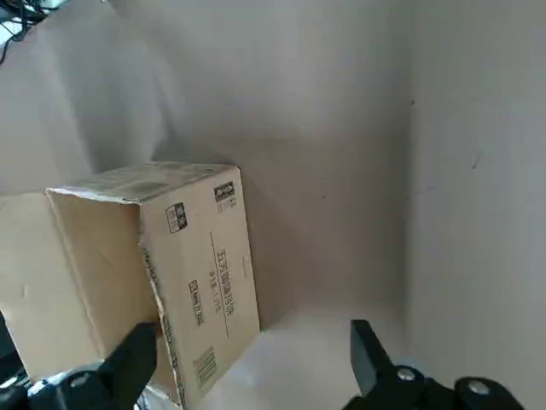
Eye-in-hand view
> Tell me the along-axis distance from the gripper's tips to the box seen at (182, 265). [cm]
29.5 centimetres
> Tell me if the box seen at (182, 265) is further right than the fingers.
No
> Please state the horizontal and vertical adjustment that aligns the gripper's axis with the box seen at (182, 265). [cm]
11.9 centimetres left / 6.1 centimetres down
